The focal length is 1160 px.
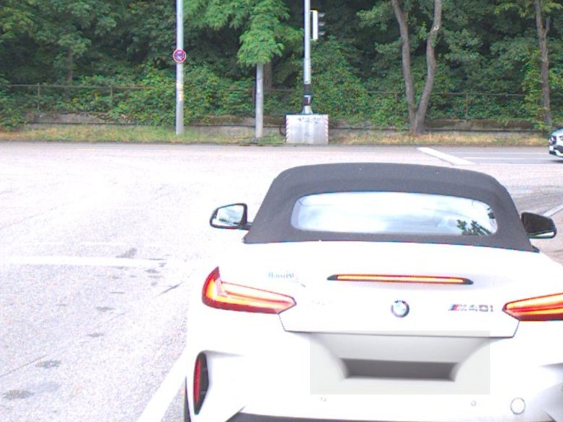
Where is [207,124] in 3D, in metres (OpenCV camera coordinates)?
(-2.56, -2.88, 40.76)

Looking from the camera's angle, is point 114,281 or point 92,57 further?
point 92,57

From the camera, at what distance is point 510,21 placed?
41257mm

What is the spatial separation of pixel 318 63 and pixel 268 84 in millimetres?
2140

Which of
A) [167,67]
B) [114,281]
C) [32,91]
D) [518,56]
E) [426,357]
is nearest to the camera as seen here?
[426,357]

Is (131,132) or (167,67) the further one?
(167,67)

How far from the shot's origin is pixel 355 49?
139ft

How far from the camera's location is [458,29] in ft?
134

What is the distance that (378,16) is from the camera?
1611 inches

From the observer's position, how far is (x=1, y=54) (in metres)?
42.2

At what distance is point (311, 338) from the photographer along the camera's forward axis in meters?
4.67

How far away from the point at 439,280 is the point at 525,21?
3953cm

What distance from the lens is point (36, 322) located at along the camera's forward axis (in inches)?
349

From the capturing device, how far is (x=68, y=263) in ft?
39.2

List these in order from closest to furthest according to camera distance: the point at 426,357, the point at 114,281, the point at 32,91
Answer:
the point at 426,357 → the point at 114,281 → the point at 32,91

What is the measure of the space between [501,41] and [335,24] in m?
6.25

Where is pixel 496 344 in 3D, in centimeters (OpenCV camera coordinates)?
(86, 51, 465)

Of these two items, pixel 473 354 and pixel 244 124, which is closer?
pixel 473 354

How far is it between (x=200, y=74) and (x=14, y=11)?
6.64 meters

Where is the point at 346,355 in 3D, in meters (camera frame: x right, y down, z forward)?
(0.26, 0.55, 4.67)

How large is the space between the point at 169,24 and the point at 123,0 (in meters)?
2.98

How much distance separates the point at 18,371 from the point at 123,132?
3342 cm

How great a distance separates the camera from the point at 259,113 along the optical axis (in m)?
39.7
